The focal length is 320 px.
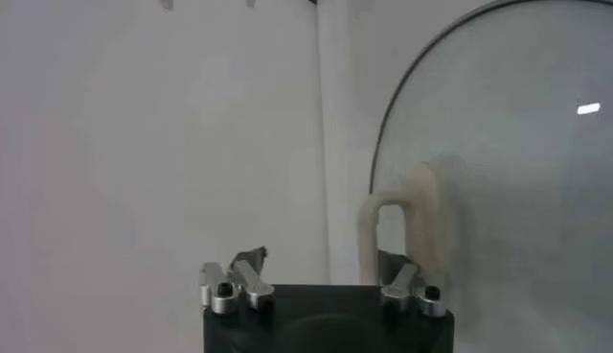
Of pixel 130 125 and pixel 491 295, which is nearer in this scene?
pixel 491 295

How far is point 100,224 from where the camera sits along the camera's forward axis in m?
0.452

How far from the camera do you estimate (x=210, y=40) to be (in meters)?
0.486

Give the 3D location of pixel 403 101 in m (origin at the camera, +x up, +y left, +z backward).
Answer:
(0.065, -0.081, -0.266)

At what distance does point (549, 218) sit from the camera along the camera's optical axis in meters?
0.150

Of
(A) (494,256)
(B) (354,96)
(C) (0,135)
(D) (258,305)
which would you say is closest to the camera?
(D) (258,305)

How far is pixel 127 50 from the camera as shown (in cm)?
46.4

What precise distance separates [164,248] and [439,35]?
1.456 ft

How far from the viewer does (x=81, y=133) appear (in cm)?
45.0

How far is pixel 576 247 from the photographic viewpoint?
0.458ft

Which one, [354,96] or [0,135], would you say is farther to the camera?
[0,135]

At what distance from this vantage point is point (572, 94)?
0.137 m

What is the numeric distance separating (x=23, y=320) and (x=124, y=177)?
0.769 ft

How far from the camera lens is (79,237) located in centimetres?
44.7

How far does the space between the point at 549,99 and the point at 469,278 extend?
0.412 ft

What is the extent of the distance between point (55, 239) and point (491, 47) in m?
0.556

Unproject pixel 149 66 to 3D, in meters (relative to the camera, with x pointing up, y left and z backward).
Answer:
(0.166, 0.237, -0.469)

